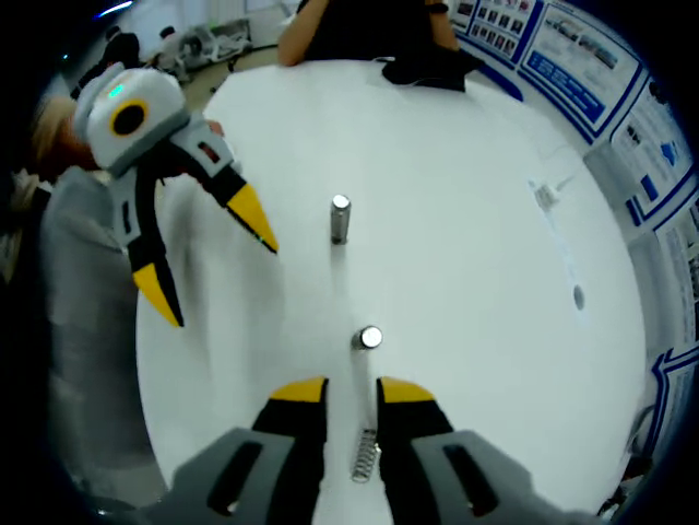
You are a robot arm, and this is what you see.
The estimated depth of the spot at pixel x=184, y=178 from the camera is 233 mm.
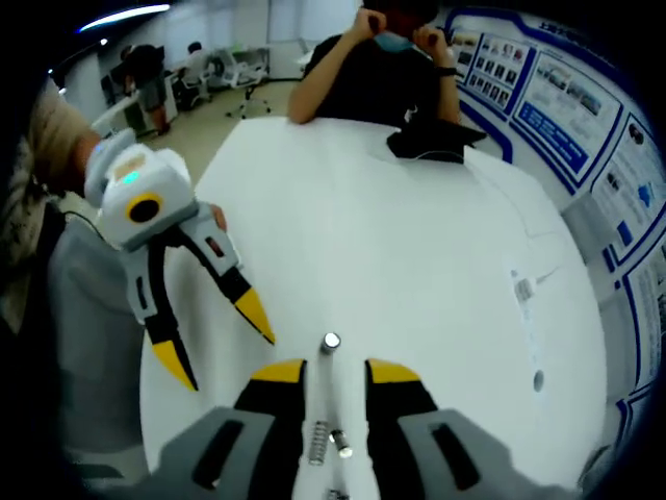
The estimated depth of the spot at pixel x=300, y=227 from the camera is 302 mm.
